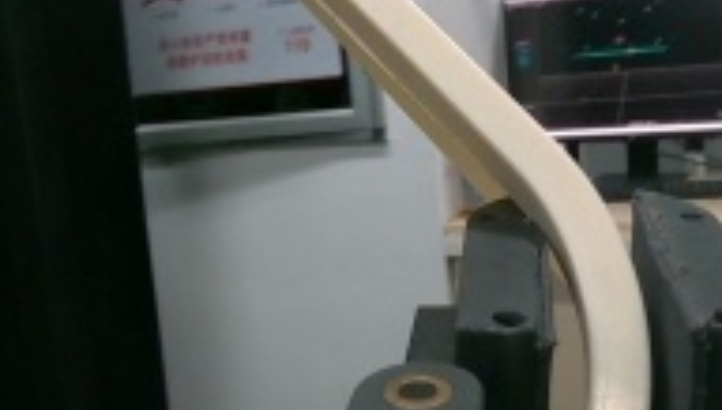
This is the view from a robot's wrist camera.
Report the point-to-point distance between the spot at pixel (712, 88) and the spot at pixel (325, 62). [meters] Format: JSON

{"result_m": 0.82}

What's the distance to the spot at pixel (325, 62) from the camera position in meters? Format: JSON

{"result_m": 1.64}

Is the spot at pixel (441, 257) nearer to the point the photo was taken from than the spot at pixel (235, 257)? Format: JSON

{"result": true}

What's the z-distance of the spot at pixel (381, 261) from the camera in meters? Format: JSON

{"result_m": 1.68}

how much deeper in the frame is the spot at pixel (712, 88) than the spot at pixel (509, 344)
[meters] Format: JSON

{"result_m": 1.59}

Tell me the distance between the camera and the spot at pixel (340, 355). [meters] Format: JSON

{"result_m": 1.77}

